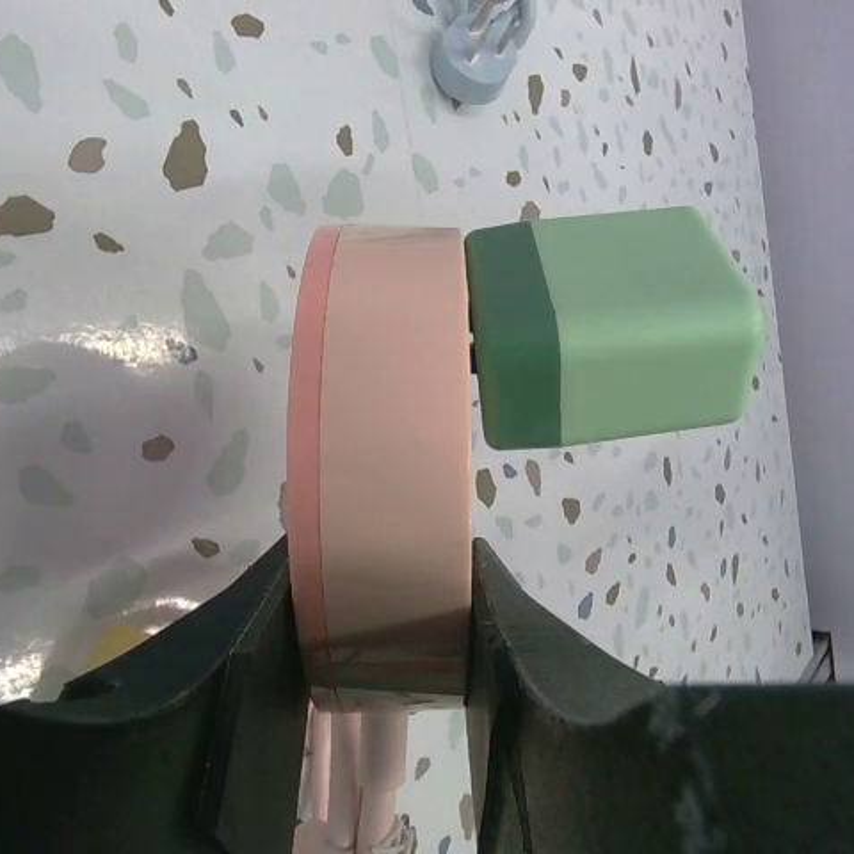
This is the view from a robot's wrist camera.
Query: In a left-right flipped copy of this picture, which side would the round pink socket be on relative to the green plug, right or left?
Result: Right.
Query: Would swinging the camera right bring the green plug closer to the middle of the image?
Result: Yes.
